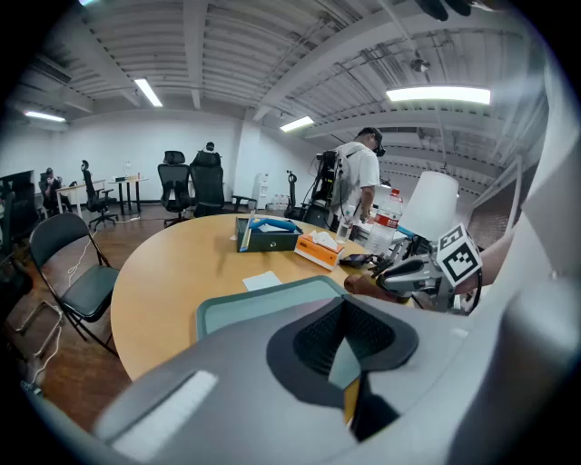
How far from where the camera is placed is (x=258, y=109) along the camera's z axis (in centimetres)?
281.8

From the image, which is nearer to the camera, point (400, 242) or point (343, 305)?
point (343, 305)

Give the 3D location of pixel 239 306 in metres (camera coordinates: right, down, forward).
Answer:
(-0.111, 0.155, 0.252)

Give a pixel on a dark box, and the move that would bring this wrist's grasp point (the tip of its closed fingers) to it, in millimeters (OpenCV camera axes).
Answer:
(269,235), offset (-89, -39, 354)

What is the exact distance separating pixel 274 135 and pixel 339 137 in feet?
7.037

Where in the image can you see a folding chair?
(77, 272)

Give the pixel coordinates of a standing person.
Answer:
(364, 176)

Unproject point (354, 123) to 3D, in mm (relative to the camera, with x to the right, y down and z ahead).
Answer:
(1461, -2555, 2598)

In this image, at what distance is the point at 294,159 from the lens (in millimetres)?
4349

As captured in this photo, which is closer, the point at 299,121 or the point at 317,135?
the point at 299,121

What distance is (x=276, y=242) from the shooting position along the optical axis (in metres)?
0.484

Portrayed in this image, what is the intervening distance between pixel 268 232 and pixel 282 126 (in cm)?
372.0

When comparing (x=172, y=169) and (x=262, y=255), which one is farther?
(x=172, y=169)

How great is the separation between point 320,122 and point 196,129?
3451 millimetres

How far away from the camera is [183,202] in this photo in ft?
5.729

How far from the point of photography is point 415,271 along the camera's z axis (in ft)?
0.796

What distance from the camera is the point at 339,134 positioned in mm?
3715

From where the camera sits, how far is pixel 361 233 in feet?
3.742

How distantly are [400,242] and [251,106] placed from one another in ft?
15.621

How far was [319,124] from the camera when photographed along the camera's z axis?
3.515 m
